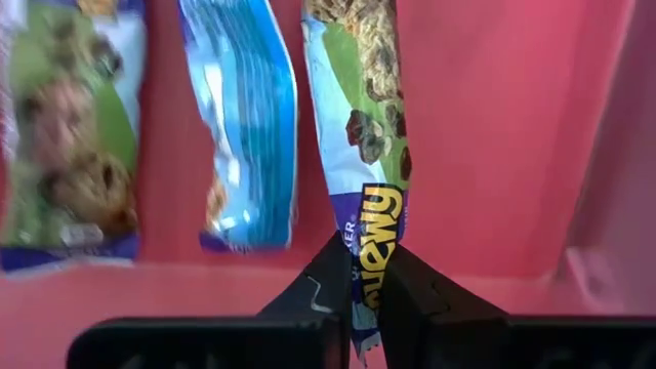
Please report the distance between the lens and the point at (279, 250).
14.2cm.

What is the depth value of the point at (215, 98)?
10.3cm.

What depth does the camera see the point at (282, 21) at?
12.1cm.

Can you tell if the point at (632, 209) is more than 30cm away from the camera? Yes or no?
No.

